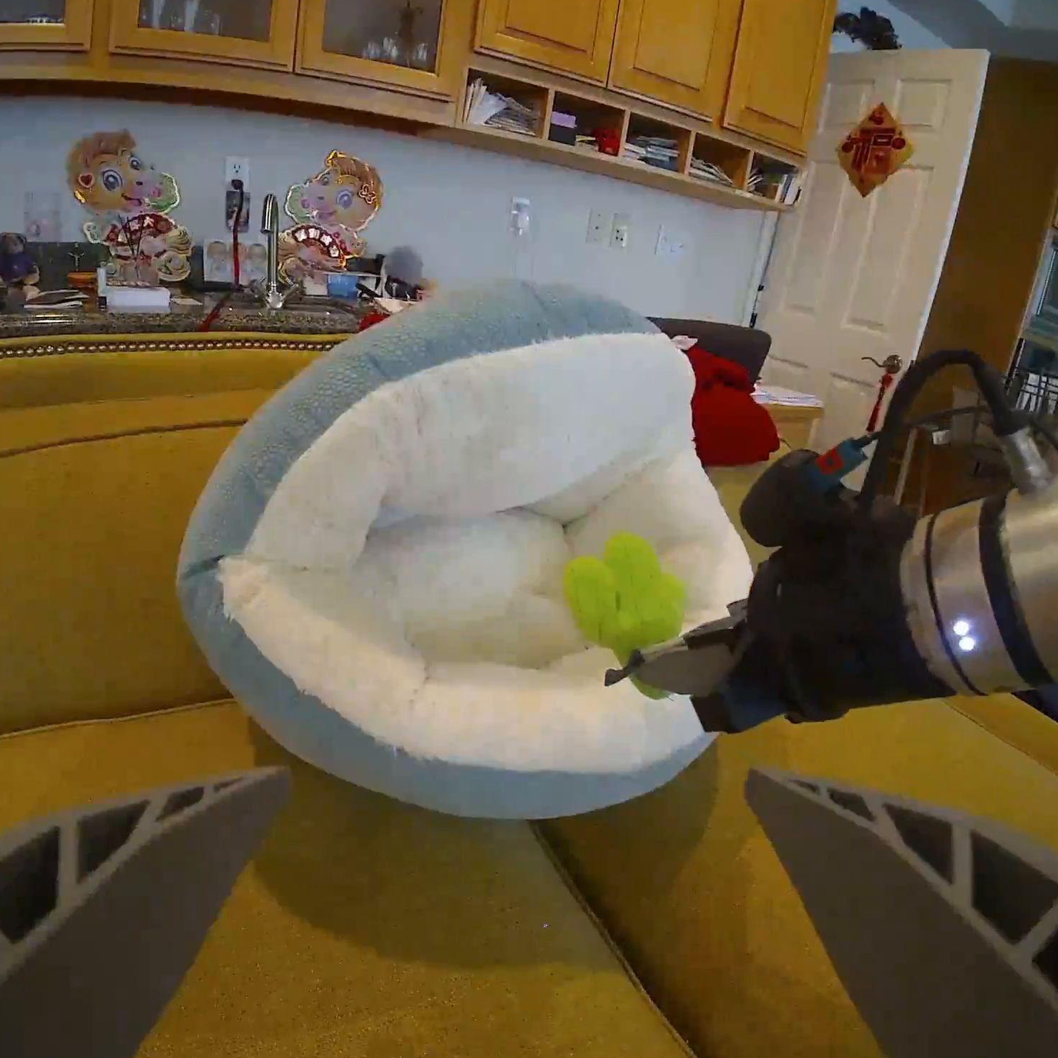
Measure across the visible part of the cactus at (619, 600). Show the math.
Real size ≈ 6.4 cm
Endpoints: (577, 626), (669, 571)
Size in the image = √((669 − 577)² + (626 − 571)²) = 107 px
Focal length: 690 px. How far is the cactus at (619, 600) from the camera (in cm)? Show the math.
Distance = focal length × real size ÷ size in the image = 690 × 6.4 ÷ 107 = 41.3 cm
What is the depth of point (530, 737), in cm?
41.0
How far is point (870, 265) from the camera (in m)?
2.403
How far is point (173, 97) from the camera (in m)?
1.508
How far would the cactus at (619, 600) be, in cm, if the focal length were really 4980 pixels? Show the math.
Distance = focal length × real size ÷ size in the image = 4980 × 6.4 ÷ 107 = 297.9 cm
